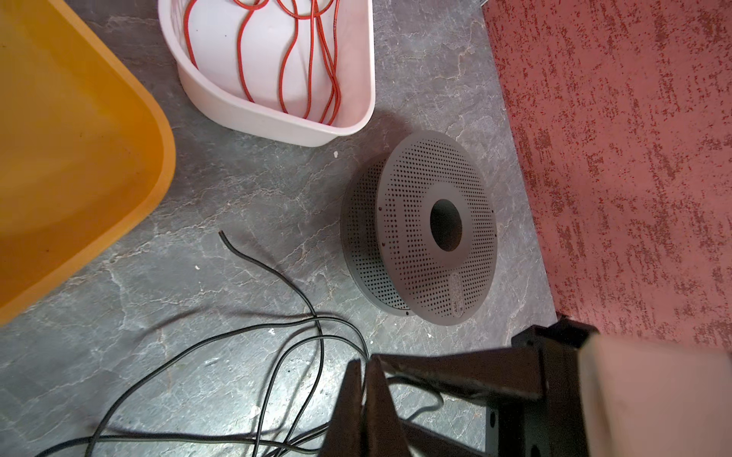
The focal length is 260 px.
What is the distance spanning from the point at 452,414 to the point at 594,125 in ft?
1.815

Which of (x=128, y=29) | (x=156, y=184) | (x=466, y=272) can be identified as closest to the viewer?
(x=156, y=184)

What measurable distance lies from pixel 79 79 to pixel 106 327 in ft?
0.501

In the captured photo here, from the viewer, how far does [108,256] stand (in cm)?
17.7

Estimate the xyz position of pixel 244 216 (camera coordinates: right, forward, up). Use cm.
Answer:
(-10.6, 23.0, 0.8)

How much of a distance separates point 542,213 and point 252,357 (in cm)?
65.5

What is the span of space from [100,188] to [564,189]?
727 millimetres

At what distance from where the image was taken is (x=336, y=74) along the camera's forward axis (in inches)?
11.22

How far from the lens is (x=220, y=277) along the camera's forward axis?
0.214 m

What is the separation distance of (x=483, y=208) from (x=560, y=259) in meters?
0.413

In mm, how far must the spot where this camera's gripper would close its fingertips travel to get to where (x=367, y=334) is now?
203

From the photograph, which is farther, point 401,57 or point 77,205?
point 401,57

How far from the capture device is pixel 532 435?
0.110 metres

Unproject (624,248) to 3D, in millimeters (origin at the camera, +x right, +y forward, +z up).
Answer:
(515, 507, -40)

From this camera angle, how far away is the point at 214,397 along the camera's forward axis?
201 millimetres

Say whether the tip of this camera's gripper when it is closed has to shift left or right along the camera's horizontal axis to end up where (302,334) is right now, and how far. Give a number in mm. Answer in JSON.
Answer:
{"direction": "left", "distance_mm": 57}

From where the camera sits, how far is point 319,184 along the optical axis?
10.87 inches

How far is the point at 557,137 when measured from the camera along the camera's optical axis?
21.48 inches

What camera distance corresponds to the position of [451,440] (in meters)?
0.112

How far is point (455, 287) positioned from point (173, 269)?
26.1 centimetres

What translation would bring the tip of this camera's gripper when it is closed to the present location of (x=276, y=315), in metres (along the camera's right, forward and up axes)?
(-0.078, 0.141, -0.025)

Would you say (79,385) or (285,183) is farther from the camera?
(285,183)

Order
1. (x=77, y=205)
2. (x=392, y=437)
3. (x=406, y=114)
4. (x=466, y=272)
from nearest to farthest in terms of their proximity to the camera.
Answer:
1. (x=392, y=437)
2. (x=77, y=205)
3. (x=466, y=272)
4. (x=406, y=114)

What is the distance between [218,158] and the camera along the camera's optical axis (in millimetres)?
223

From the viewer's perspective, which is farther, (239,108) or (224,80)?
(224,80)

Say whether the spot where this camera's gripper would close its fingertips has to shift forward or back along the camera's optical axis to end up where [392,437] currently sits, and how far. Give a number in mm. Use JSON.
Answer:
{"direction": "back", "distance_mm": 33}

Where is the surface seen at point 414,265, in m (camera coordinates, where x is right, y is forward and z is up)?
(0.049, 0.248, -0.035)
